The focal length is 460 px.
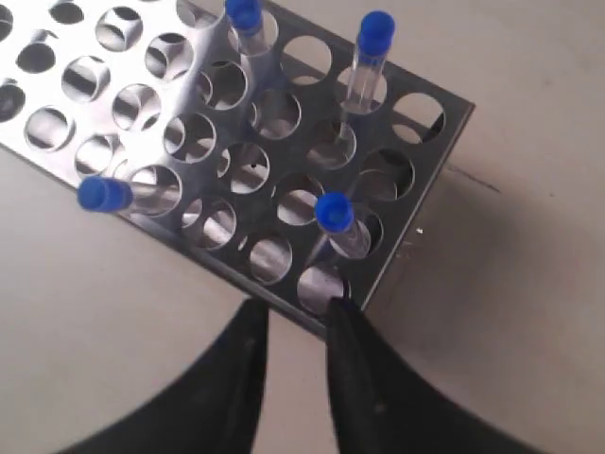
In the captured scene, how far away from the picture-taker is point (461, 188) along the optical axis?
0.887 feet

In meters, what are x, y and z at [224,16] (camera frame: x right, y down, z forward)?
(-0.033, -0.081, 0.200)

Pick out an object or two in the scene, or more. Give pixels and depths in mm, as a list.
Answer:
- rack (423, 185): 182 mm

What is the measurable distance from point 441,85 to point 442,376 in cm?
16.7

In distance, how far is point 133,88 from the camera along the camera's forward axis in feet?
0.657

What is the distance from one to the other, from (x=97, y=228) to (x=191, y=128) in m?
0.116

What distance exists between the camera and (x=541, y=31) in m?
0.287

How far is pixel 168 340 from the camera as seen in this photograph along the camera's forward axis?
25.9 cm

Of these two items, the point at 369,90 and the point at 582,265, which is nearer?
the point at 369,90

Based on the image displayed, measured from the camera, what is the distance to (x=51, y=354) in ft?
0.853

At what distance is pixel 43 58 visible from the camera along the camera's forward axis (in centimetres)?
20.3

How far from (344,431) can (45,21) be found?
0.203m

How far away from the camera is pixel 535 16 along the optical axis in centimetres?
28.9

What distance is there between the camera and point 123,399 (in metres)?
0.254

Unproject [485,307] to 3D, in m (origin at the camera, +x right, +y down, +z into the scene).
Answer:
(0.101, 0.055, 0.257)

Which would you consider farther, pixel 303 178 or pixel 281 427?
pixel 281 427

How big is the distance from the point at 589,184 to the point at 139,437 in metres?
0.280

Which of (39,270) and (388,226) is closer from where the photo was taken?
(388,226)
